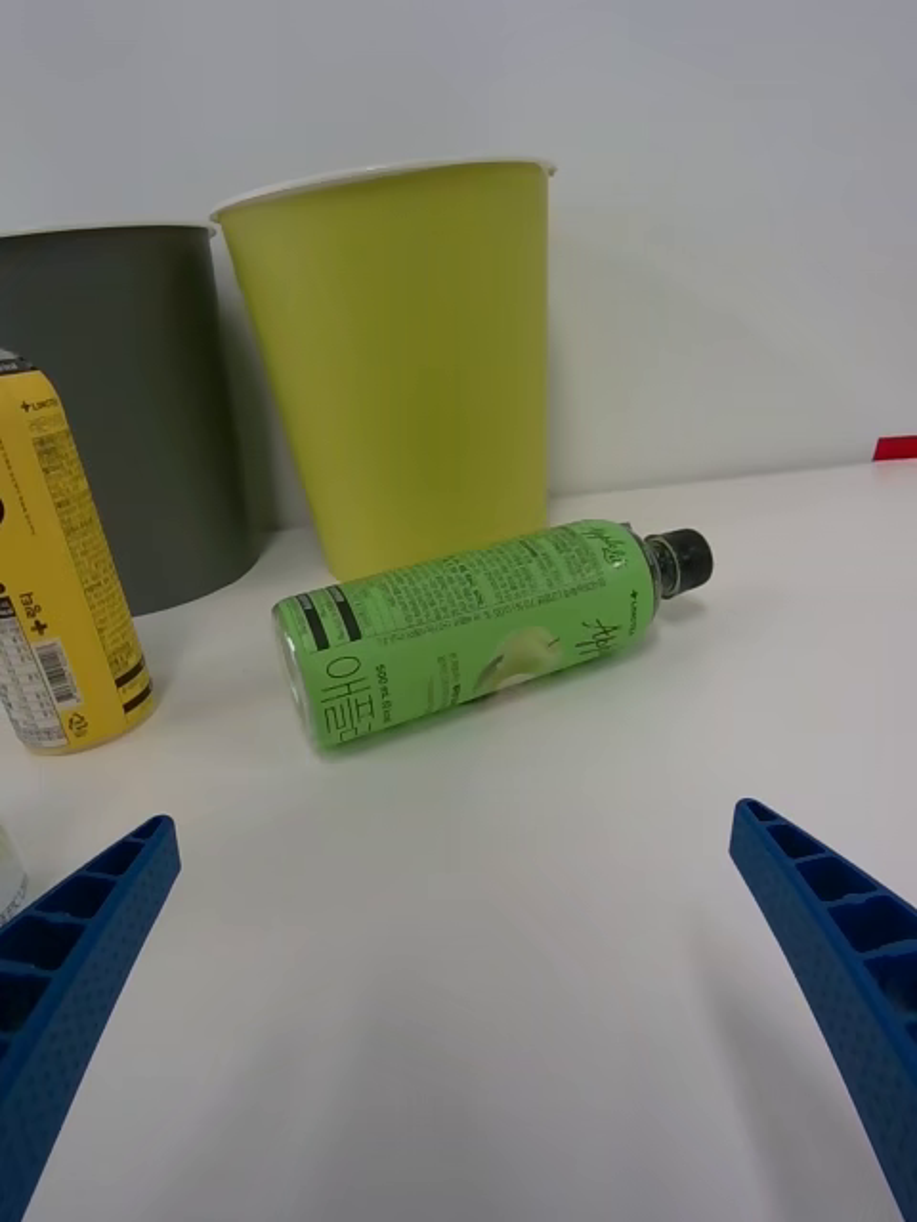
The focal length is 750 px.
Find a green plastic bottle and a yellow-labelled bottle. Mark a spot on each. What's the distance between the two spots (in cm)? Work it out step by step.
Green plastic bottle: at (486, 627), depth ≈ 30.5 cm
Yellow-labelled bottle: at (58, 566), depth ≈ 31.1 cm
Gap in the image plane ≈ 18.0 cm
Depth gap = 31.1 − 30.5 = 0.6 cm
Distance = √(gap in the image plane² + depth gap²) = √(18.0² + 0.6²) = 18.0 cm
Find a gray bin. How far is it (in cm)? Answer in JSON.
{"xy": [115, 434], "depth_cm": 44.4}
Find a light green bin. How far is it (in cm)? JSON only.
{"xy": [405, 361], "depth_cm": 40.9}
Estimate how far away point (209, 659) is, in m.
0.42
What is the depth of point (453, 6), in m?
0.48
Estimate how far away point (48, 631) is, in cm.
31.5
